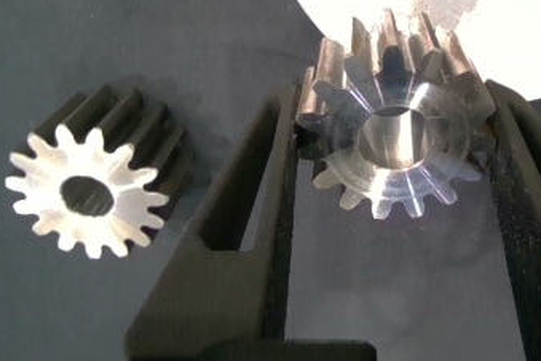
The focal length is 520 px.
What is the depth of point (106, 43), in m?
0.169
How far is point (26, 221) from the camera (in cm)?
20.1
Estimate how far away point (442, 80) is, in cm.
10.6
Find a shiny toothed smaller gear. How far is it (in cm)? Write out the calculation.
Pixel: (102, 160)
Edges: (39, 234), (168, 117)
Size in the image = sqrt((168 - 39)^2 + (234 - 117)^2) = 174 px
Actual size: about 5.4 cm
Depth = focal length * actual size / size in the image = 520 * 5.4 / 174 = 16.1 cm
